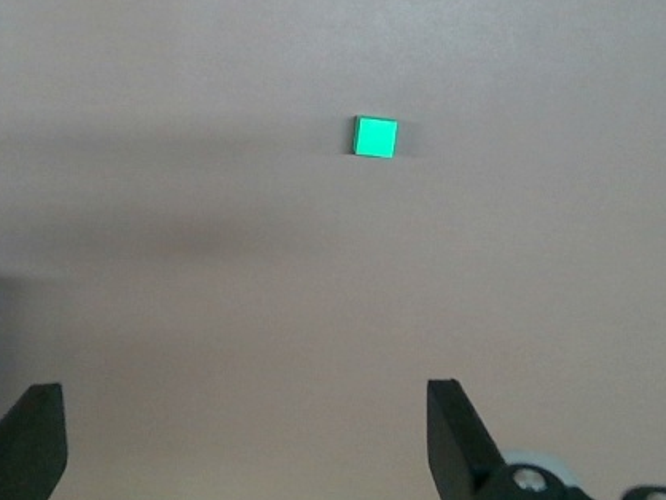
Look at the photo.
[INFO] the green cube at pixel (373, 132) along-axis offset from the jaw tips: 17 in
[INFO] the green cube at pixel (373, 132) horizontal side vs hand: right
